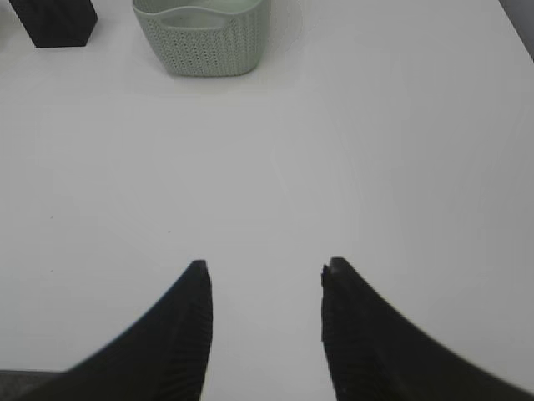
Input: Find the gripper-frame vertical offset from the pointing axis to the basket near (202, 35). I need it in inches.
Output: Go 1.4 inches up.
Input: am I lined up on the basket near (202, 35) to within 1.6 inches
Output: Nope.
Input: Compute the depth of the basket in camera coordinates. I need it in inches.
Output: The camera is 17.7 inches from the basket.
